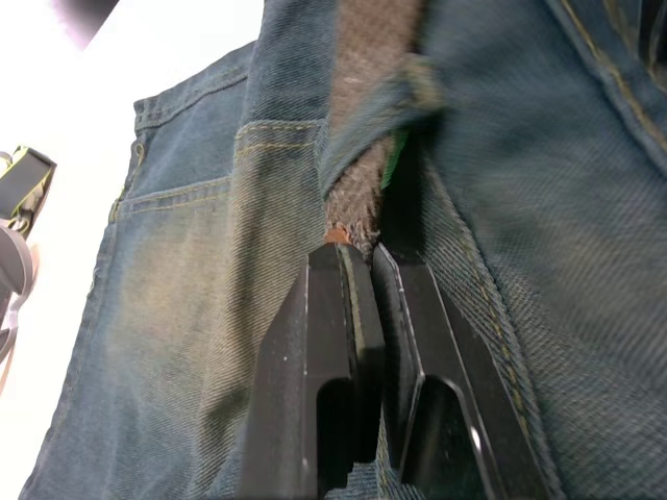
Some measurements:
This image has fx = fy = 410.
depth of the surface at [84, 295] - 27.4 centimeters
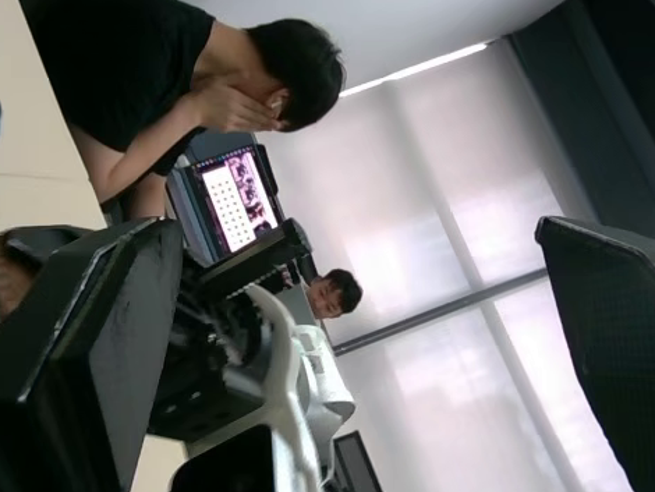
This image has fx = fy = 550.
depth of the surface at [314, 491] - 17.6 centimeters
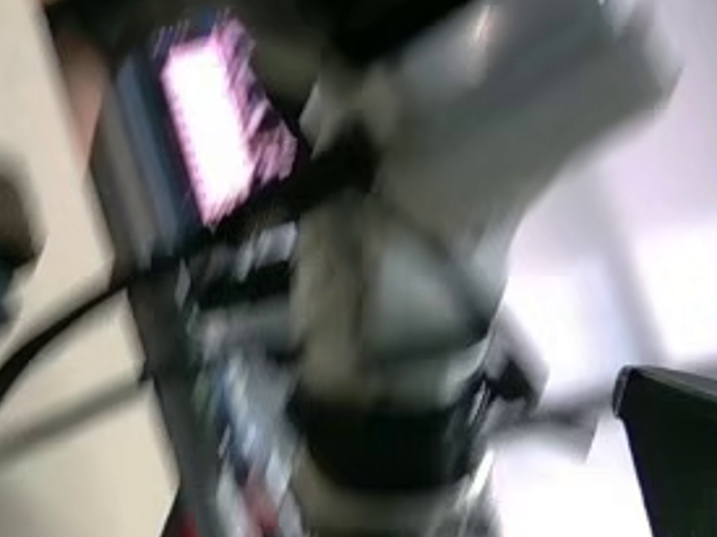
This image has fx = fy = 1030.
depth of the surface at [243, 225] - 24.5 centimeters
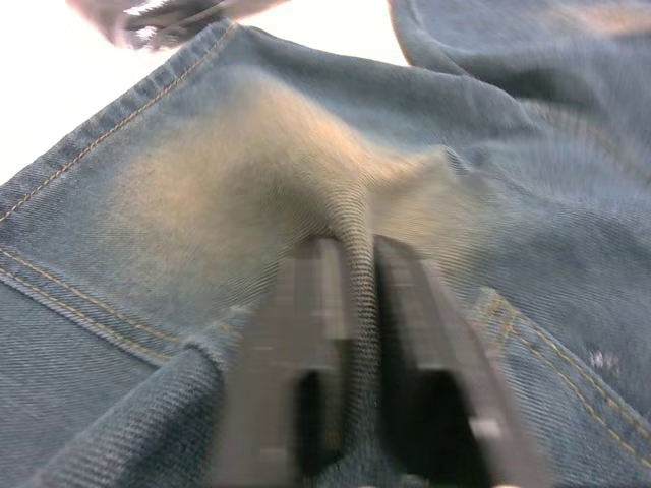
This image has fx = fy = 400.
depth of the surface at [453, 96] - 14.4 centimeters
